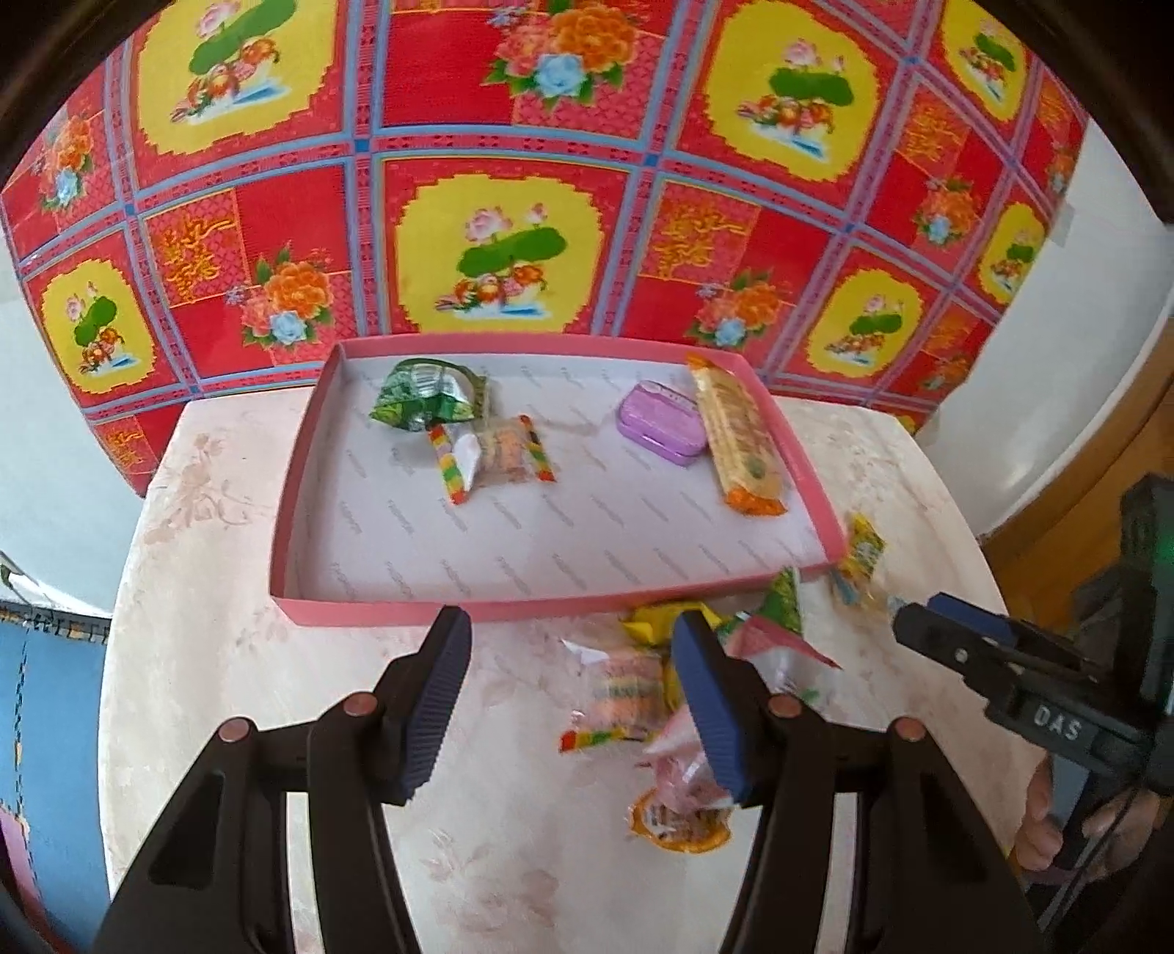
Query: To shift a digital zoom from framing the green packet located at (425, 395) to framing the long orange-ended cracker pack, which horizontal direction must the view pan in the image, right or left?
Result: Right
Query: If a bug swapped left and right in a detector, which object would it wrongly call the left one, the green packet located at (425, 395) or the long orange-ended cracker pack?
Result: The long orange-ended cracker pack
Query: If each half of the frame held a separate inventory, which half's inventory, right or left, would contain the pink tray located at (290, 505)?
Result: Left
